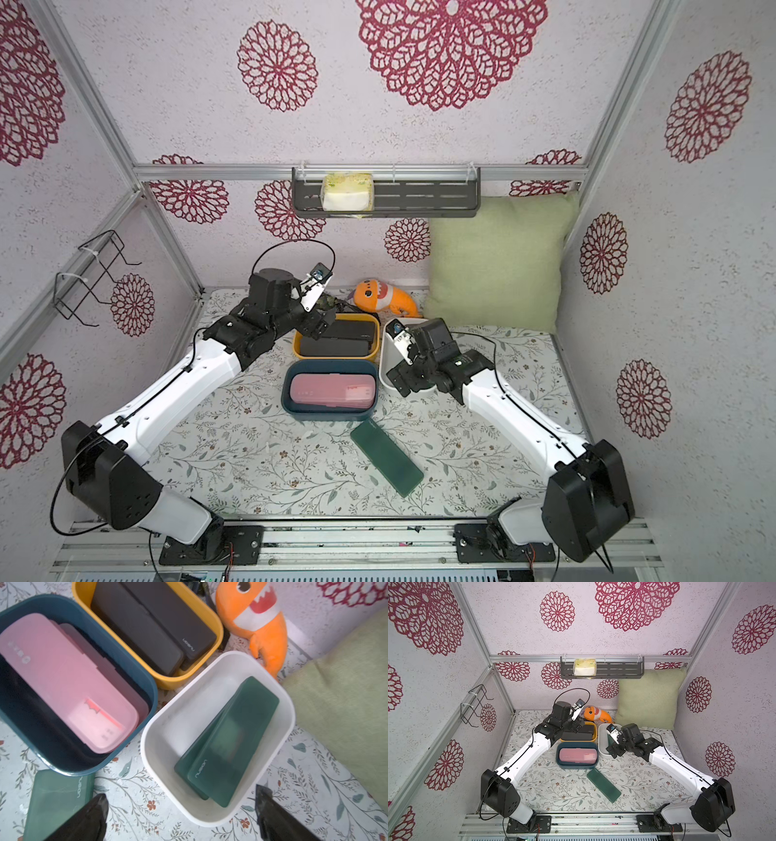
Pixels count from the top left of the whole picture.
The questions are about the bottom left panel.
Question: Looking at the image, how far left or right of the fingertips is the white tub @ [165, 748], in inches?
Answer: 1.1 to the left

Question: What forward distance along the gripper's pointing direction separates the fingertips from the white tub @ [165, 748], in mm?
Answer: 152

